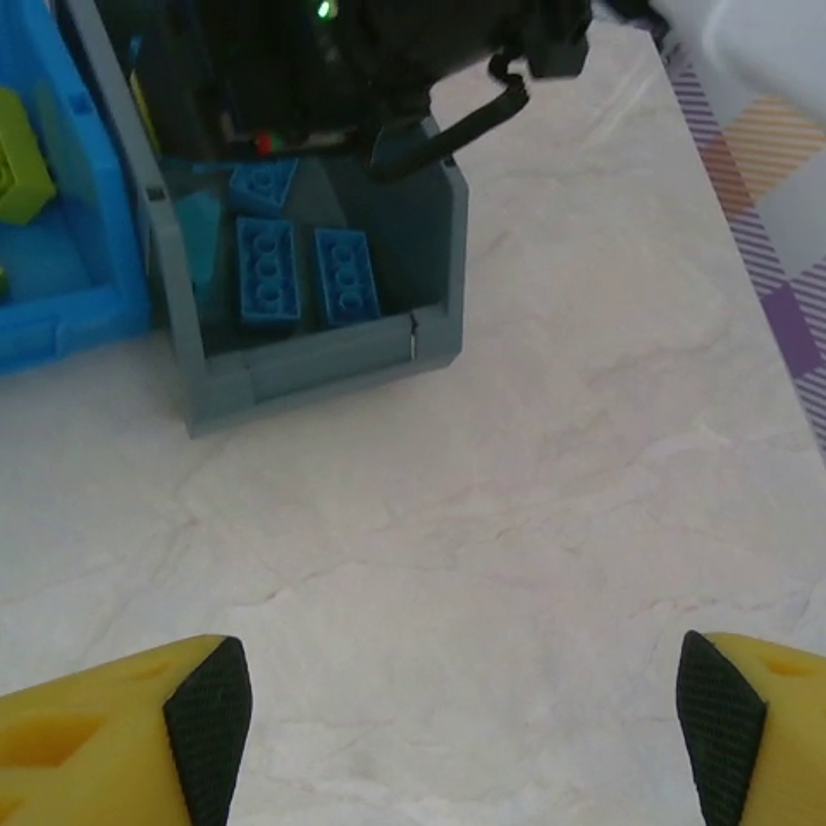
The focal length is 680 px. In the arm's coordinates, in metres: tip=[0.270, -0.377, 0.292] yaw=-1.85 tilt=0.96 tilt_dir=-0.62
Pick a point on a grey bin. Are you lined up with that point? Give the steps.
Grey bin: at (240, 374)
Where the gripper would land if lowered vertically: (214, 710)
Error right in the picture ≈ -0.015 m, ignoring height (the point only appears right of the landing spot because of the viewpoint)
Error up in the picture ≈ 0.143 m
Picture right, in the arm's axes = (cos(yaw), sin(yaw)) = (cos(-1.85), sin(-1.85)) = (-0.276, -0.961)
Picture up, in the arm's axes = (-sin(yaw), cos(yaw)) = (0.961, -0.276)
Move = error right × picture right + error up × picture up = -0.015 × (-0.276, -0.961) + 0.143 × (0.961, -0.276) = (0.142, -0.025) m
Goal = tip + move = (0.270, -0.377) + (0.142, -0.025) = (0.412, -0.402) m
Length of the move = √(0.142² + (-0.025)²) = 0.144 m
Lined up (within 0.02 m)? 0.144 ≥ 0.02, so no
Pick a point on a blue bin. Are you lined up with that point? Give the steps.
Blue bin: at (73, 265)
Where the gripper would land if lowered vertically: (214, 710)
Error right in the picture ≈ -0.102 m
Error up in the picture ≈ 0.217 m
Picture right, in the arm's axes = (cos(yaw), sin(yaw)) = (cos(-1.85), sin(-1.85)) = (-0.276, -0.961)
Picture up, in the arm's axes = (-sin(yaw), cos(yaw)) = (0.961, -0.276)
Move = error right × picture right + error up × picture up = -0.102 × (-0.276, -0.961) + 0.217 × (0.961, -0.276) = (0.237, 0.038) m
Goal = tip + move = (0.270, -0.377) + (0.237, 0.038) = (0.507, -0.339) m
Length of the move = √(0.237² + 0.038²) = 0.240 m
Lined up (within 0.02 m)? 0.240 ≥ 0.02, so no
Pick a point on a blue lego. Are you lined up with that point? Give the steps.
Blue lego: at (348, 288)
Where the gripper would land if lowered vertically: (214, 710)
Error right in the picture ≈ 0.041 m
Error up in the picture ≈ 0.226 m
Picture right, in the arm's axes = (cos(yaw), sin(yaw)) = (cos(-1.85), sin(-1.85)) = (-0.276, -0.961)
Picture up, in the arm's axes = (-sin(yaw), cos(yaw)) = (0.961, -0.276)
Move = error right × picture right + error up × picture up = 0.041 × (-0.276, -0.961) + 0.226 × (0.961, -0.276) = (0.206, -0.102) m
Goal = tip + move = (0.270, -0.377) + (0.206, -0.102) = (0.476, -0.479) m
Length of the move = √(0.206² + (-0.102)²) = 0.230 m
Lined up (within 0.02 m)? 0.230 ≥ 0.02, so no
